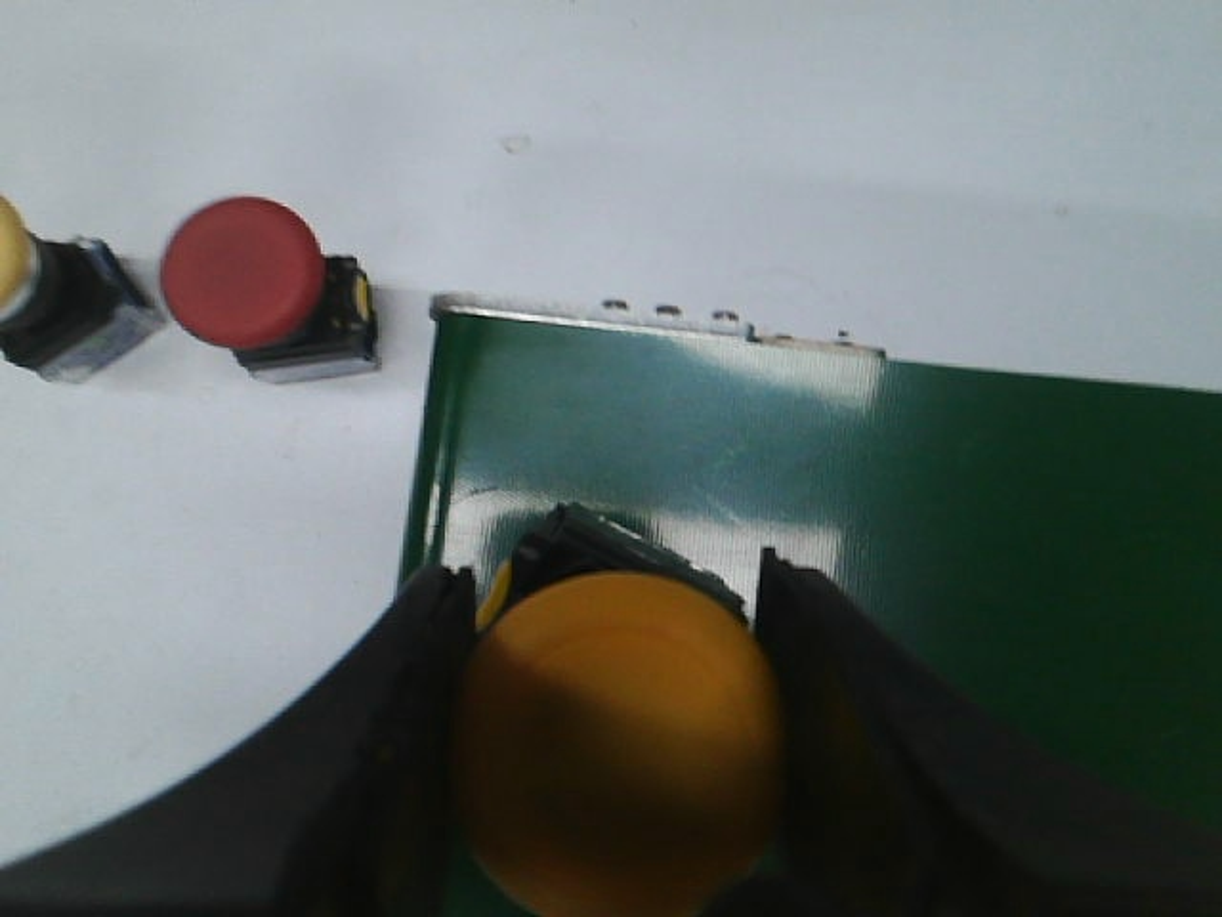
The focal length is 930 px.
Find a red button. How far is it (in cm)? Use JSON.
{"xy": [243, 266], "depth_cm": 22.5}
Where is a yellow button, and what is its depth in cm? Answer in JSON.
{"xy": [14, 239], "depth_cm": 22.6}
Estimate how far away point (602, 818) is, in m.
0.102
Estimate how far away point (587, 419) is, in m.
0.227
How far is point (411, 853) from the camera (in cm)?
9.0
